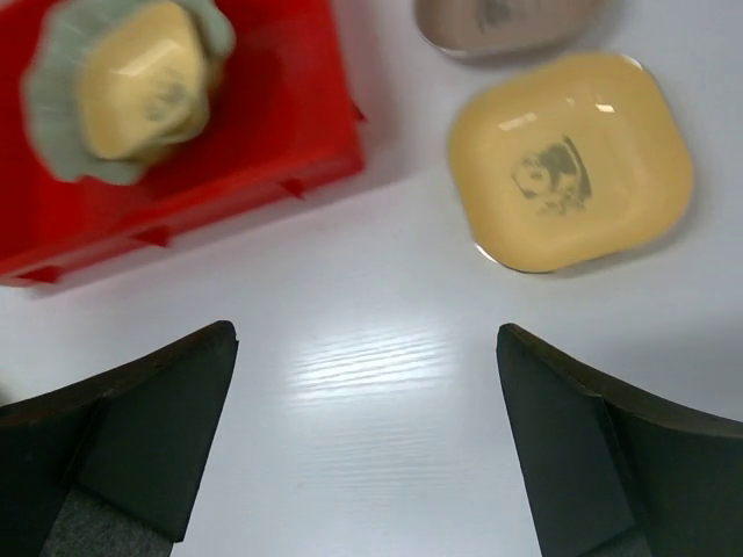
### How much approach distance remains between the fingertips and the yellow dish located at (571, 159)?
200 millimetres

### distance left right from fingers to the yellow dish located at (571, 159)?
Right by 144 millimetres

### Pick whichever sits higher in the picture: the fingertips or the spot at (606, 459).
The fingertips

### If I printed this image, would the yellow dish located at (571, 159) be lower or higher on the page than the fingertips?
Higher

